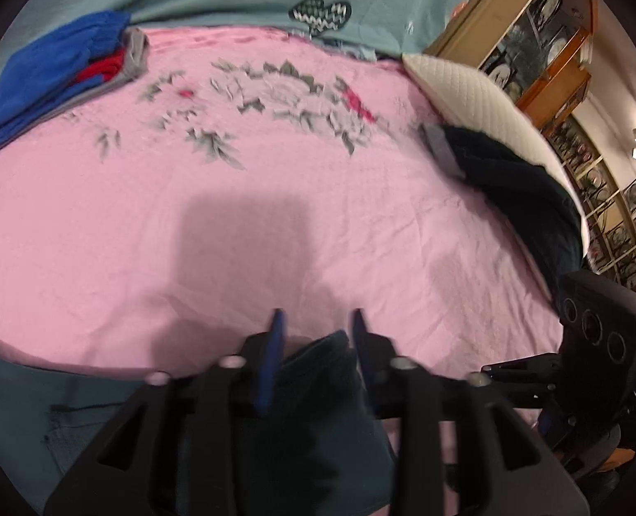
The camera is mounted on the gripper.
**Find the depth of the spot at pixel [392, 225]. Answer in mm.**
244

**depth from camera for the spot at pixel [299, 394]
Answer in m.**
0.124

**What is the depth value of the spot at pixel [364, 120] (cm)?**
32.0

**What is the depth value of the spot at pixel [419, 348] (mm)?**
192

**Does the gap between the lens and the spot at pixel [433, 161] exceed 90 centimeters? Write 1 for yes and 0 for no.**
0

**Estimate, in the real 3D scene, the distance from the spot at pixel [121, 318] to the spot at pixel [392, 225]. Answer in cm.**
24.2

